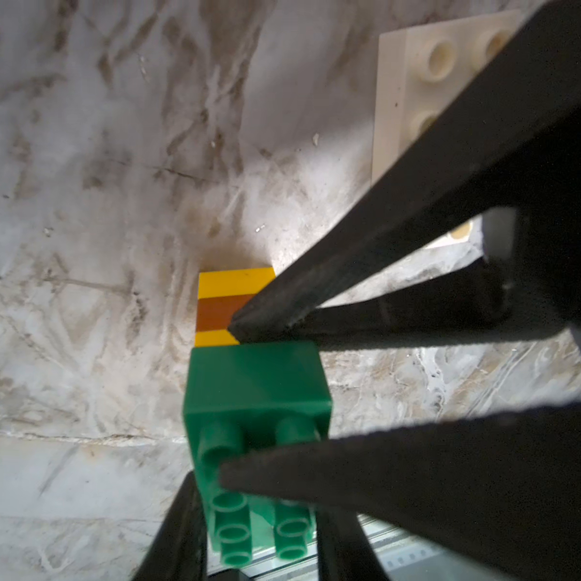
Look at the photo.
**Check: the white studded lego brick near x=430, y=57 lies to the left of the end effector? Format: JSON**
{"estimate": false}

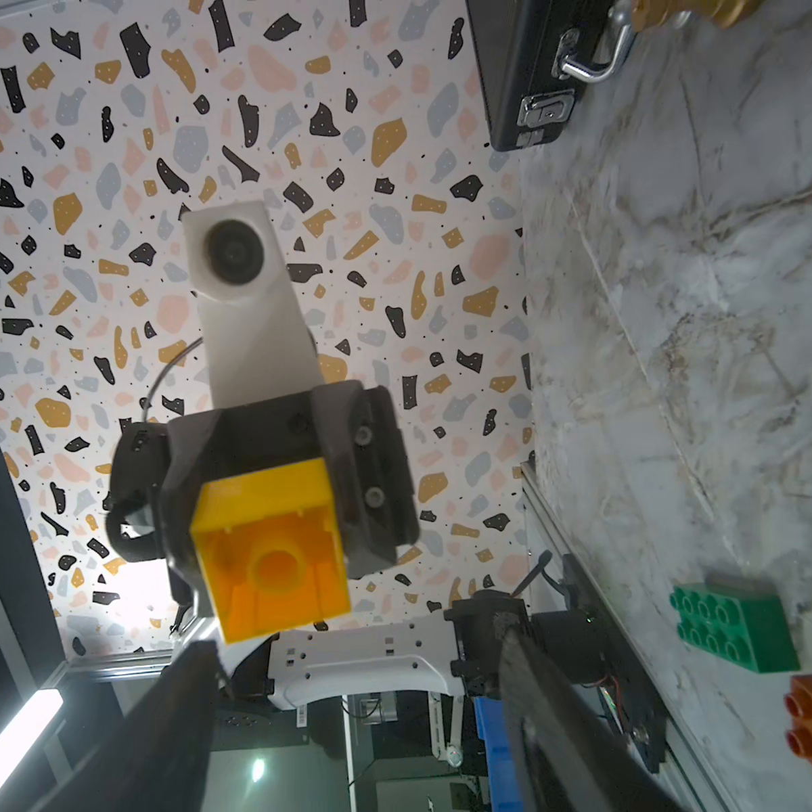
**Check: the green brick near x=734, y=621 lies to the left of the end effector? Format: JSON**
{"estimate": false}

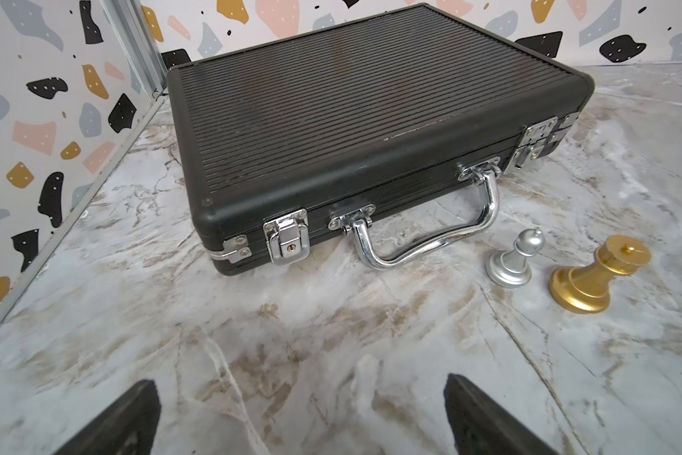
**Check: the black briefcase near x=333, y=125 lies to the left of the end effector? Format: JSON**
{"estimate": false}

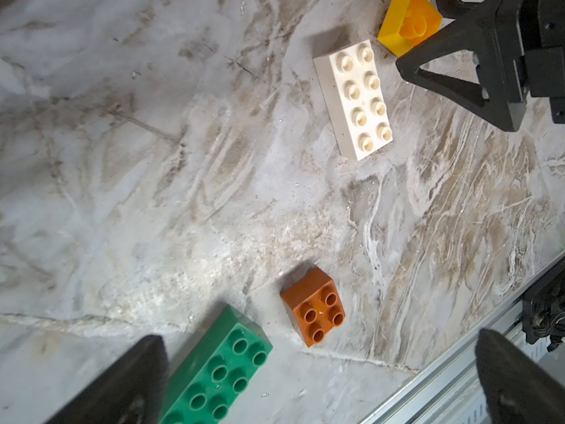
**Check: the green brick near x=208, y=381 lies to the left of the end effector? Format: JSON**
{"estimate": true}

